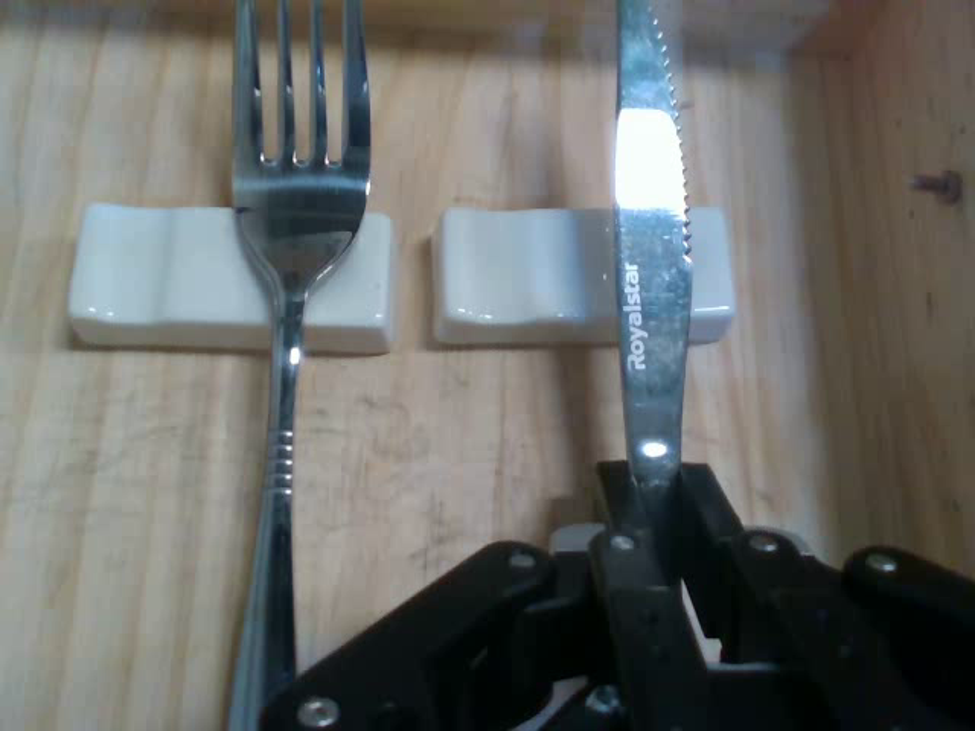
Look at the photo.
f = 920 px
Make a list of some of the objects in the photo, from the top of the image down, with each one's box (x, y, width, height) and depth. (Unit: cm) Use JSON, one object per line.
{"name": "silver fork", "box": [229, 0, 141, 731], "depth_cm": 22.2}
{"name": "metal screw", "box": [911, 171, 52, 33], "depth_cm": 22.0}
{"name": "metal screw", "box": [750, 533, 28, 20], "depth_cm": 14.0}
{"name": "metal screw", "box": [509, 550, 27, 20], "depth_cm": 13.7}
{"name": "metal screw", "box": [865, 553, 32, 21], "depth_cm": 13.6}

